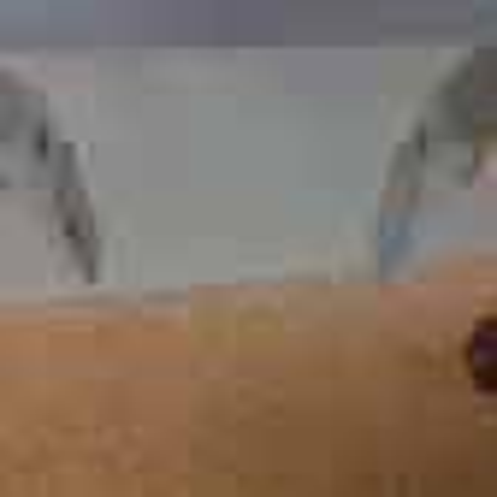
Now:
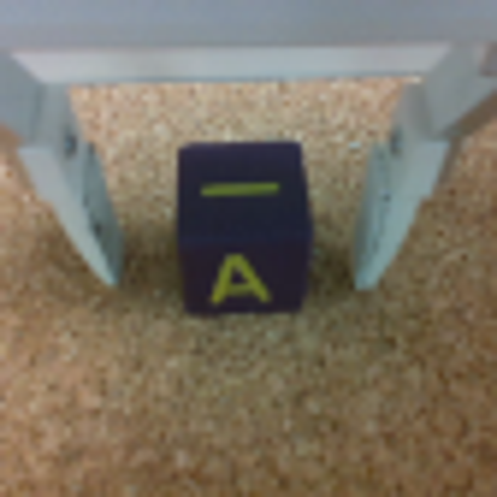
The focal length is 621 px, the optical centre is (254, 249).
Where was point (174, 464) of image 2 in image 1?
out of view
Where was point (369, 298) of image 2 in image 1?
out of view
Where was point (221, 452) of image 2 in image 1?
out of view
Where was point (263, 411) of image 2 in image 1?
out of view
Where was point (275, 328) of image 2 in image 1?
out of view
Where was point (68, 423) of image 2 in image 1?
[455, 449]
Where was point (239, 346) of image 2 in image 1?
out of view
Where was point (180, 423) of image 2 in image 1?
out of view
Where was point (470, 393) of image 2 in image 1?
out of view
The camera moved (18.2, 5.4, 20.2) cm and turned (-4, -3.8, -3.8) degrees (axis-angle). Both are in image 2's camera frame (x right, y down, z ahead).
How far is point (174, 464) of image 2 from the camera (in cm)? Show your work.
Match in image 1: out of view, so can't triangulate
Depth: about 15.7 cm
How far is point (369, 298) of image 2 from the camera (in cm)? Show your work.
Match in image 1: out of view, so can't triangulate
Depth: about 18.7 cm
